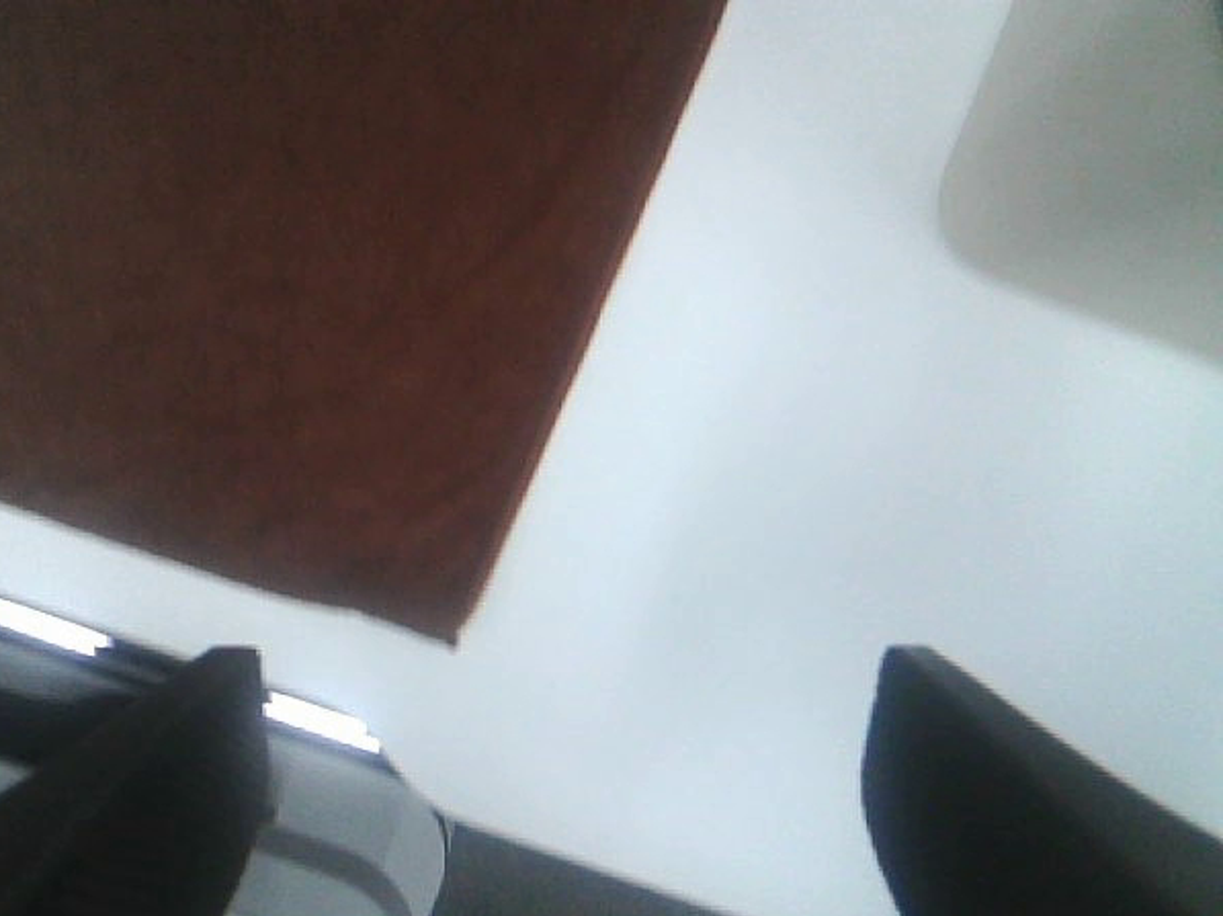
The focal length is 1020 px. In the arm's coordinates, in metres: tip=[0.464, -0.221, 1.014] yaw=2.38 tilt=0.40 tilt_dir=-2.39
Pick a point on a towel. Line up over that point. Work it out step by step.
Towel: pixel (259, 269)
Spot straight below the gripper: (532, 564)
Offset right in the picture ~ -0.103 m
Offset up in the picture ~ 0.110 m
Picture right, in the arm's axes = (cos(yaw), sin(yaw)) = (cos(2.38), sin(2.38)) = (-0.724, 0.690)
Picture up, in the arm's axes = (-sin(yaw), cos(yaw)) = (-0.690, -0.724)
Move = offset right * picture right + offset up * picture up = -0.103 * (-0.724, 0.690) + 0.110 * (-0.690, -0.724) = (-0.001, -0.151) m
Goal = tip + move = (0.464, -0.221) + (-0.001, -0.151) = (0.463, -0.372) m
Length of the move = sqrt((-0.001)**2 + (-0.151)**2) = 0.151 m
Already lined up (within 0.02 m)? 0.151 >= 0.02, so no
